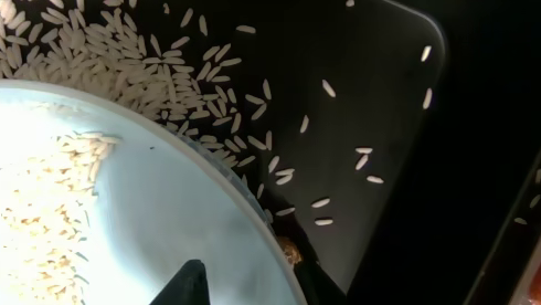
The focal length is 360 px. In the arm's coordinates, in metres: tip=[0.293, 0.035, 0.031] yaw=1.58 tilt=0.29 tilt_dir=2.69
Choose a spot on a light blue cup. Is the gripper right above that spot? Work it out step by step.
Light blue cup: pixel (178, 214)
Where the gripper would land: (241, 252)
Offset right in the picture: about -0.020 m
Offset up in the picture: about 0.009 m
Picture right, in the arm's axes = (cos(yaw), sin(yaw)) = (cos(1.58), sin(1.58)) = (-0.009, 1.000)
Picture up, in the arm's axes = (-sin(yaw), cos(yaw)) = (-1.000, -0.009)
Move = offset right * picture right + offset up * picture up = -0.020 * (-0.009, 1.000) + 0.009 * (-1.000, -0.009) = (-0.009, -0.020) m
Target = tip + move = (0.293, 0.035) + (-0.009, -0.020) = (0.284, 0.015) m
Distance to move = sqrt((-0.009)^2 + (-0.020)^2) = 0.022 m
Lined up (within 0.02 m)? 0.022 >= 0.02, so no
